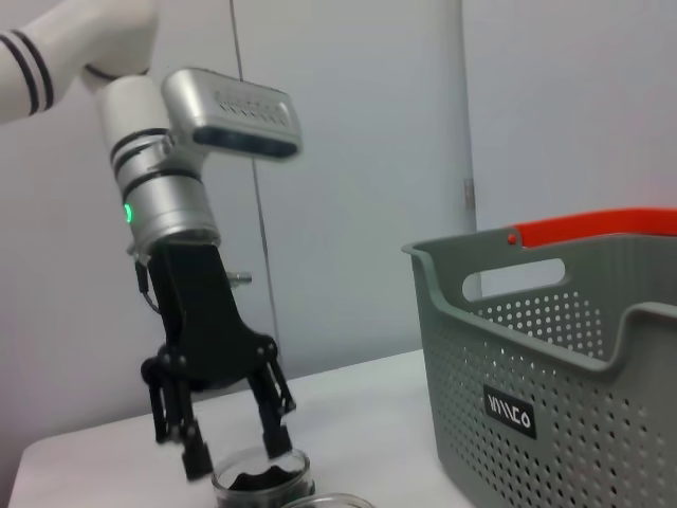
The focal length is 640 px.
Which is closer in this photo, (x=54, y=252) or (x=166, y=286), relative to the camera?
(x=166, y=286)

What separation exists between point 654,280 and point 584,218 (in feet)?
0.28

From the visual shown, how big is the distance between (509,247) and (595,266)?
3.57 inches

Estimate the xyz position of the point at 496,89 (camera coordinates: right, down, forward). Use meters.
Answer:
(0.193, -0.211, 0.817)

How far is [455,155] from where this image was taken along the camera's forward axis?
2.974 ft

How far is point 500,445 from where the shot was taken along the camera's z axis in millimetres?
439

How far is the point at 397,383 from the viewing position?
788 millimetres

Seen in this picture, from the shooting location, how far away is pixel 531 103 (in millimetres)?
762

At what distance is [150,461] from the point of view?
0.66 m

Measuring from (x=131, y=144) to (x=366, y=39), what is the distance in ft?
1.48

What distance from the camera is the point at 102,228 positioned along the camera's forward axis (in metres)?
0.79

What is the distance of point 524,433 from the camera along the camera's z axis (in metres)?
0.41

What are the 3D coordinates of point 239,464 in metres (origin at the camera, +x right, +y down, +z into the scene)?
(-0.089, 0.176, 0.546)

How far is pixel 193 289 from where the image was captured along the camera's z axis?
1.491ft

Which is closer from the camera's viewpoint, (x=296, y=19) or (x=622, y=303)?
(x=622, y=303)

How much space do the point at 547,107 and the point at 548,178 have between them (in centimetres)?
8.1

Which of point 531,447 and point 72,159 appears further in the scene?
point 72,159

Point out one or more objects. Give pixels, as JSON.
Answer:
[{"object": "glass cup", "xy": [260, 483]}]
